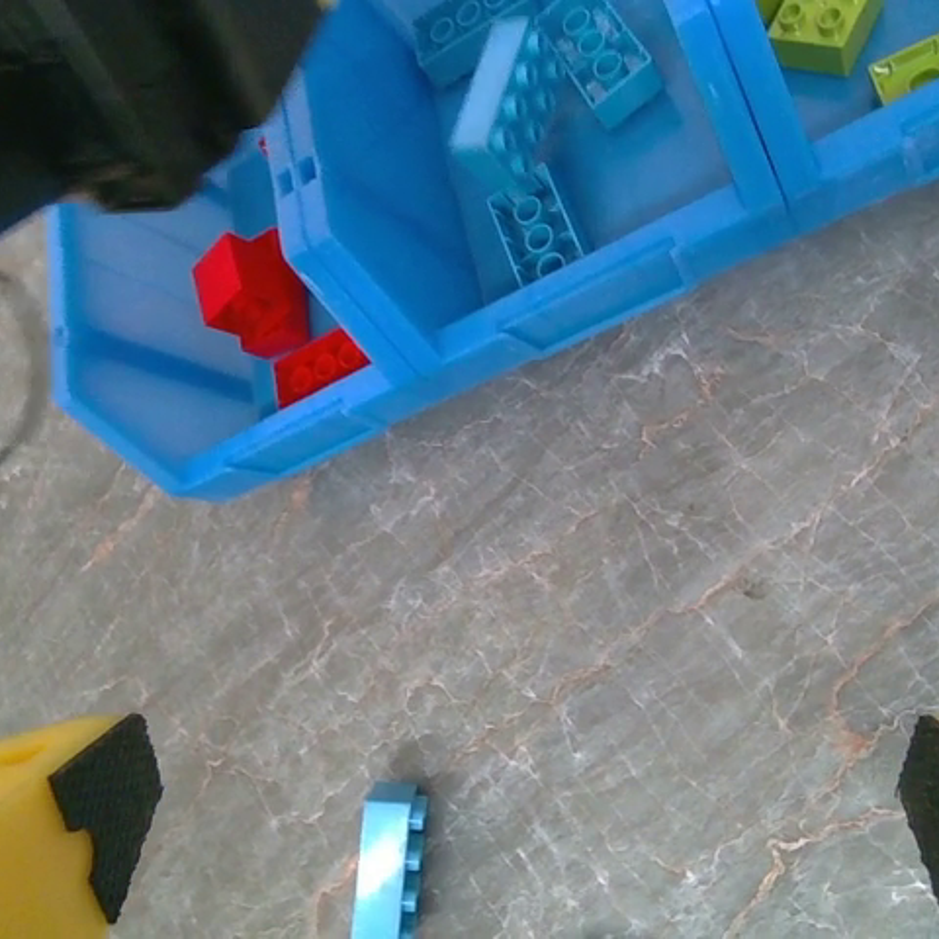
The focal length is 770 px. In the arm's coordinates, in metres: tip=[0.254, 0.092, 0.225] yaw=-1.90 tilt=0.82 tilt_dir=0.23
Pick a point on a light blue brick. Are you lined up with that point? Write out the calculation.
Light blue brick: pixel (540, 239)
Where the gripper would land if lowered vertically: (818, 671)
Offset right in the image ≈ -0.100 m
Offset up in the image ≈ 0.185 m
Image right, in the arm's axes = (cos(yaw), sin(yaw)) = (cos(-1.90), sin(-1.90)) = (-0.323, -0.946)
Image up, in the arm's axes = (-sin(yaw), cos(yaw)) = (0.946, -0.323)
Move = offset right × image right + offset up × image up = -0.100 × (-0.323, -0.946) + 0.185 × (0.946, -0.323) = (0.207, 0.035) m
New position = tip + move = (0.254, 0.092) + (0.207, 0.035) = (0.461, 0.127) m
Length of the move = √(0.207² + 0.035²) = 0.210 m
Lined up (within 0.02 m)? 0.210 ≥ 0.02, so no
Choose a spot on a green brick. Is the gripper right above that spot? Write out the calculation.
Green brick: pixel (900, 73)
Where the gripper would land if lowered vertically: (818, 671)
Offset right in the image ≈ 0.049 m
Offset up in the image ≈ 0.220 m
Image right, in the arm's axes = (cos(yaw), sin(yaw)) = (cos(-1.90), sin(-1.90)) = (-0.323, -0.946)
Image up, in the arm's axes = (-sin(yaw), cos(yaw)) = (0.946, -0.323)
Move = offset right × image right + offset up × image up = 0.049 × (-0.323, -0.946) + 0.220 × (0.946, -0.323) = (0.192, -0.117) m
New position = tip + move = (0.254, 0.092) + (0.192, -0.117) = (0.446, -0.025) m
Length of the move = √(0.192² + (-0.117)²) = 0.225 m
Lined up (within 0.02 m)? 0.225 ≥ 0.02, so no
